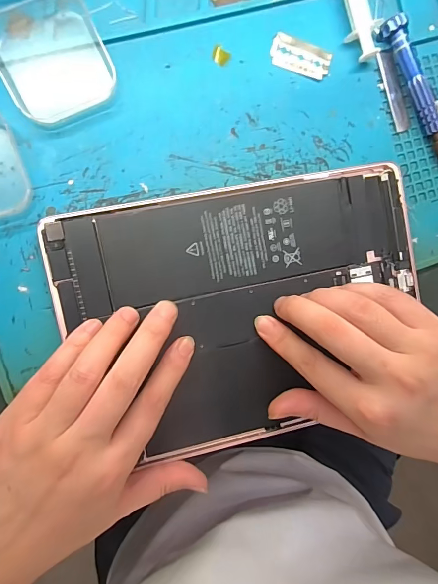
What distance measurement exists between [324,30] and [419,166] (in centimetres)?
11.9

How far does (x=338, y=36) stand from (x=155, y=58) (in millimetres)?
130

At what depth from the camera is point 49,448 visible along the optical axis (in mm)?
193

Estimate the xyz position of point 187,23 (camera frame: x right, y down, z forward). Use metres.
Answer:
(-0.021, -0.179, 0.242)

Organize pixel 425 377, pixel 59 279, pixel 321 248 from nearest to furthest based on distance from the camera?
pixel 425 377
pixel 59 279
pixel 321 248

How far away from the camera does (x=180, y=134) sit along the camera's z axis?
0.25 m

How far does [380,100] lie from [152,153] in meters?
0.17

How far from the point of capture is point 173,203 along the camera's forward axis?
24.2 centimetres

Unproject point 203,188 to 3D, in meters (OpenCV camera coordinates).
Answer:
(-0.010, -0.071, 0.249)

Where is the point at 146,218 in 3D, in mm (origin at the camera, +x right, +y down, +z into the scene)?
(-47, -48, 238)

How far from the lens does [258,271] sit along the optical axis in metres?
0.25

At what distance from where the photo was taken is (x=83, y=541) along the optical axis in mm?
212

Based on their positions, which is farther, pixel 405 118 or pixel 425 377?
pixel 405 118

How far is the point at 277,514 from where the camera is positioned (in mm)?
326

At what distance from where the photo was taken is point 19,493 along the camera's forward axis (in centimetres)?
19.0

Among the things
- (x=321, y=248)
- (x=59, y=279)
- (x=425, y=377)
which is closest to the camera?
(x=425, y=377)

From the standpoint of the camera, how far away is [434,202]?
0.28 metres

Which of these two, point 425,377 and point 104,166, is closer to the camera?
point 425,377

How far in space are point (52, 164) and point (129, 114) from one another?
0.197ft

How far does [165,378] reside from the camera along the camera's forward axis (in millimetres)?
227

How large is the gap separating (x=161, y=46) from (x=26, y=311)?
19.6cm

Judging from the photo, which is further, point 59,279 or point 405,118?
point 405,118

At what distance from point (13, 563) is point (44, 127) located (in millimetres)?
251
